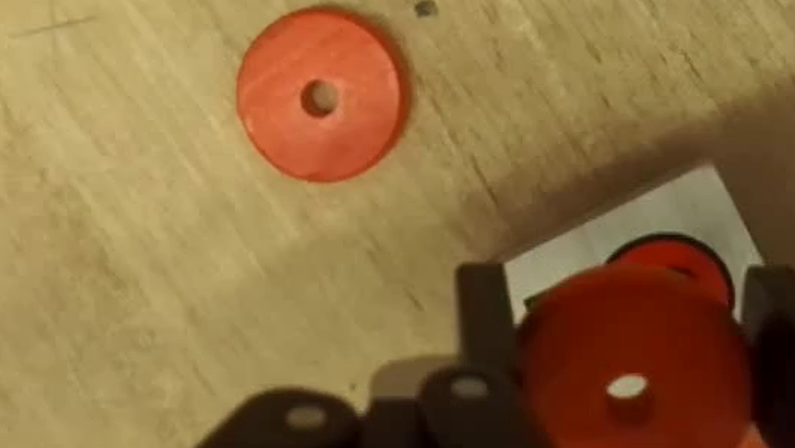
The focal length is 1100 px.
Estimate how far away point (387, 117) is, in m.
0.23
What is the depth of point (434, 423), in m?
0.12
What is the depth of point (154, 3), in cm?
24.2
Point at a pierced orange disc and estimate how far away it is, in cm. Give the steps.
Location: (324, 92)
Edges: (260, 34), (382, 156)
Size in pixels = sqrt((382 - 260)^2 + (156 - 34)^2) = 173 px
Real size: about 3.6 cm
Depth = focal length * real size / size in pixels = 1100 * 3.6 / 173 = 22.9 cm
